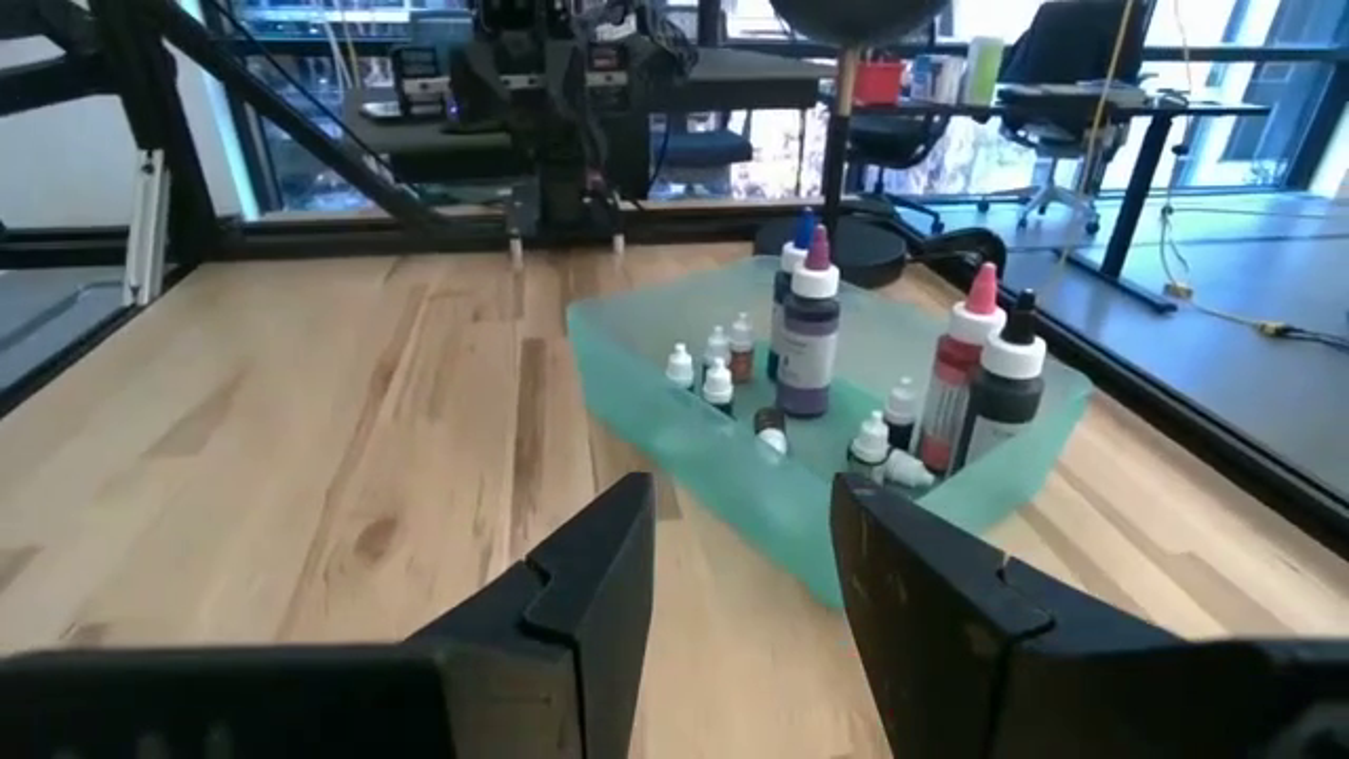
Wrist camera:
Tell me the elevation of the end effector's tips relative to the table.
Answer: ~16.9 cm.
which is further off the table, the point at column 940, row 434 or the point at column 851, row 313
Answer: The point at column 851, row 313.
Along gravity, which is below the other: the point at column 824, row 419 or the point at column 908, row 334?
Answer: The point at column 824, row 419.
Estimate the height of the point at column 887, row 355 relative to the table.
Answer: ~2.8 cm.
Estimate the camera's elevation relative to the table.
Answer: ~24.0 cm.
